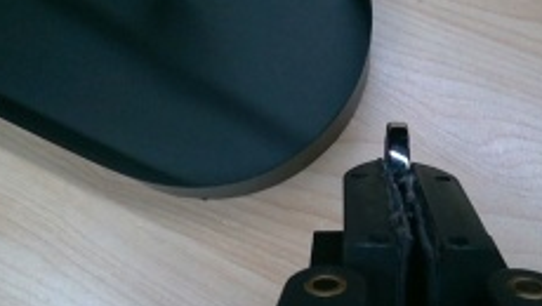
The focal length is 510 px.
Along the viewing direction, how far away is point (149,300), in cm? 24.1 cm.
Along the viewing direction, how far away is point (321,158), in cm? 24.5 cm.
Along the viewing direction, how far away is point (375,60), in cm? 25.3 cm.
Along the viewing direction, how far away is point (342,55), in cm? 25.3 cm.
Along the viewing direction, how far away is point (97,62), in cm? 27.4 cm.
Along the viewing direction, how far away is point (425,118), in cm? 24.1 cm.
